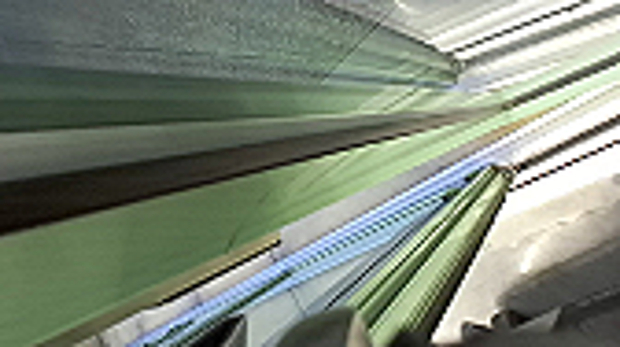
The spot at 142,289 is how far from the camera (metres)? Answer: 0.164 m
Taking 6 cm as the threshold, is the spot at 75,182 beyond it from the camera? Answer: yep
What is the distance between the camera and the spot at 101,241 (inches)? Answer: 5.6 in
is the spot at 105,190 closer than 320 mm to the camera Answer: yep
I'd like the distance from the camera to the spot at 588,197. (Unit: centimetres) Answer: 78.3 cm
